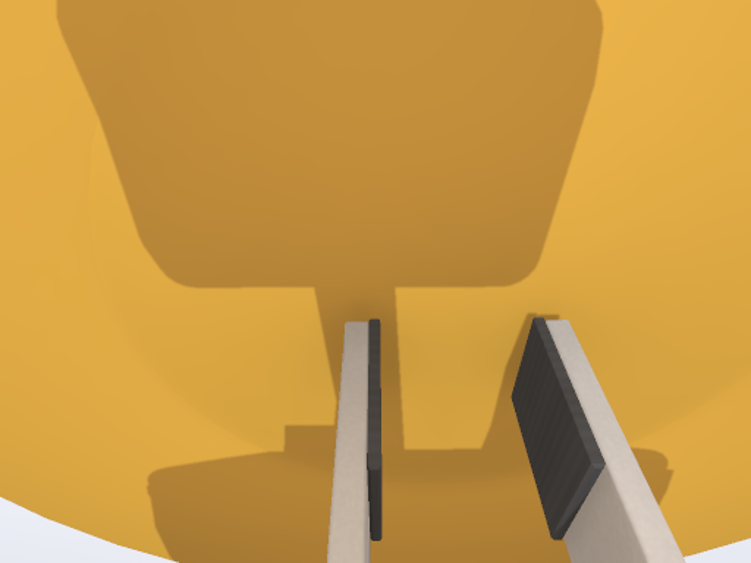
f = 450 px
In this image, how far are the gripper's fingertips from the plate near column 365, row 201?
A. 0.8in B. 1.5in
B.

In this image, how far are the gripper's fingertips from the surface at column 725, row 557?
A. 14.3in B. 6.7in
B.

